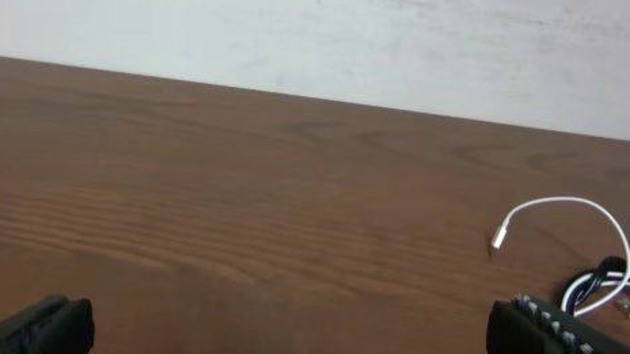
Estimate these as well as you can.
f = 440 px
> Is it the case that the spot at [504, 45] lies farther from the camera than the spot at [61, 158]?
A: No
B: Yes
B
> the camera and the spot at [190, 351] less than 10 centimetres apart?
A: No
B: Yes
A
> If I'm looking through this camera, how far away is the spot at [298, 124]?
A: 53.4 centimetres
B: 85.0 centimetres
A
